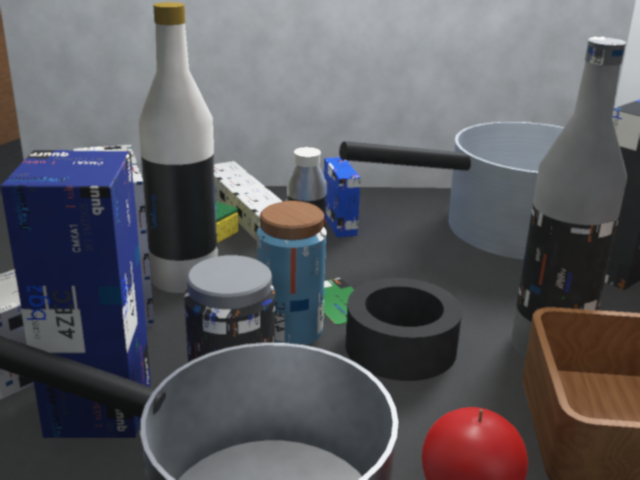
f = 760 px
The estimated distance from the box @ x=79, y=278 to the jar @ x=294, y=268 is 210 millimeters.
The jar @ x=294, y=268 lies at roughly 702 millimeters from the camera.
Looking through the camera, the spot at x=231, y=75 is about 1281 millimeters away.
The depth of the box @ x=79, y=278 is 558 millimeters.
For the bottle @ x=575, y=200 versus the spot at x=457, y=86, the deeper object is the spot at x=457, y=86.
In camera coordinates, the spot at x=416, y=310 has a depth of 775 millimeters.
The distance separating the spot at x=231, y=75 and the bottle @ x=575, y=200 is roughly 763 millimeters.
